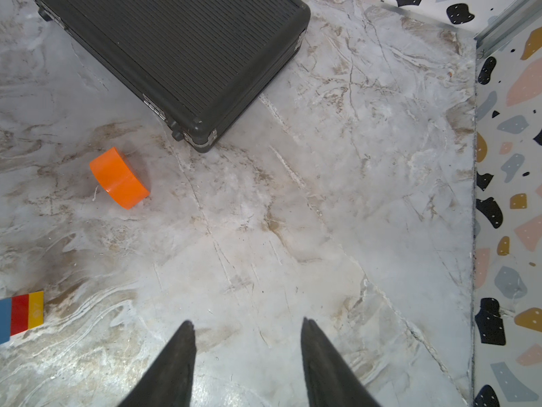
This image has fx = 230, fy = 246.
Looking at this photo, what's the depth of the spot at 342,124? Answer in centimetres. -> 33.6 centimetres
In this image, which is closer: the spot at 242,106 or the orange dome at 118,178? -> The orange dome at 118,178
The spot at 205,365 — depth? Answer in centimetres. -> 24.3 centimetres
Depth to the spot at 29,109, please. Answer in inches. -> 10.0 inches
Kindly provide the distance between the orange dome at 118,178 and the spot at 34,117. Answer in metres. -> 0.151 metres
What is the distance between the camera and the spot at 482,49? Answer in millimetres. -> 448 millimetres
